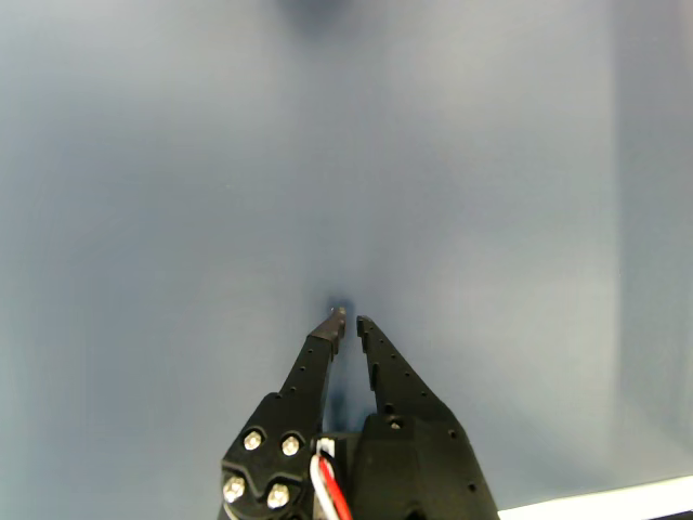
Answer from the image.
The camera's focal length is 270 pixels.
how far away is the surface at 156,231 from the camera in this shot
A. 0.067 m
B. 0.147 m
B

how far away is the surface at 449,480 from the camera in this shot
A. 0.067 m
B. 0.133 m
A

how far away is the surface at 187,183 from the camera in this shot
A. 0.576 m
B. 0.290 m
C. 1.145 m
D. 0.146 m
D

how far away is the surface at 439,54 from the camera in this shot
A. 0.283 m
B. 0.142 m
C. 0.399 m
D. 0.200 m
B

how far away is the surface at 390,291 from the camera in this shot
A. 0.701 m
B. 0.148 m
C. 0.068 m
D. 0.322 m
B

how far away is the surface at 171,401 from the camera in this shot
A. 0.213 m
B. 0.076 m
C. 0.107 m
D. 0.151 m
D

